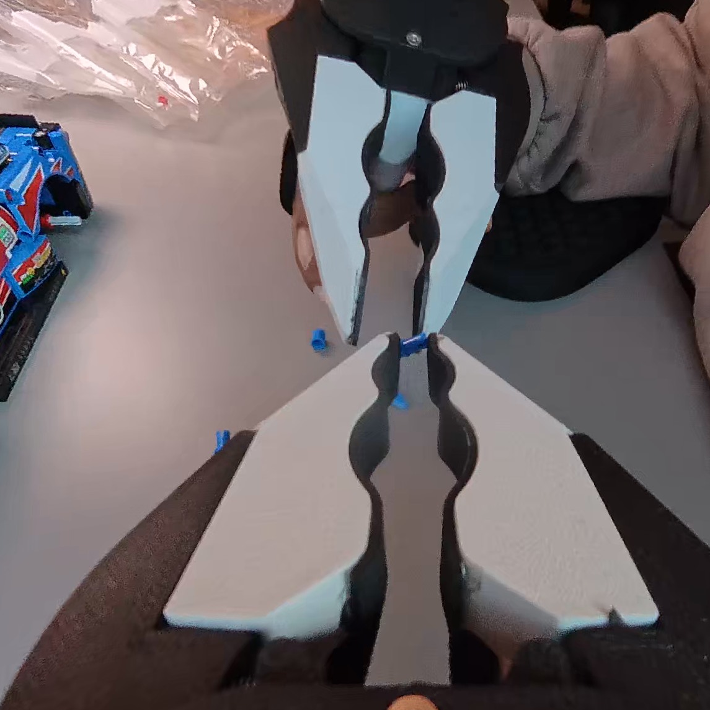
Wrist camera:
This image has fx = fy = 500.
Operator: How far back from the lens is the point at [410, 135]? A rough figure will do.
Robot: 21 centimeters
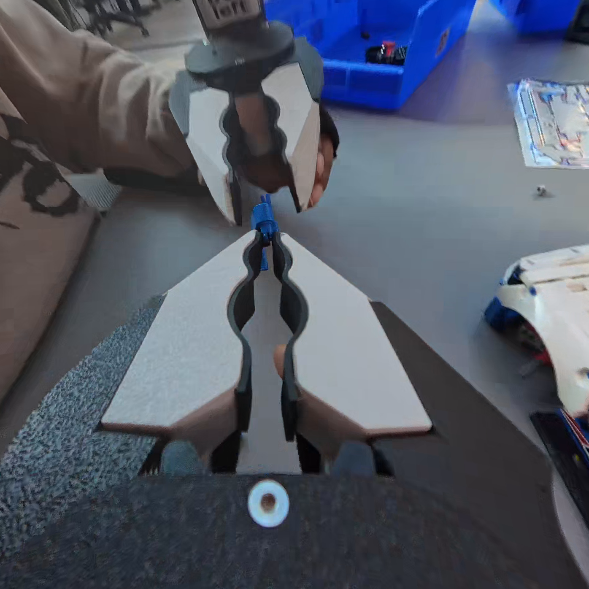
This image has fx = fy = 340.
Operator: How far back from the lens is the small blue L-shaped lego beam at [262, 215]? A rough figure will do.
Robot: 14 centimeters
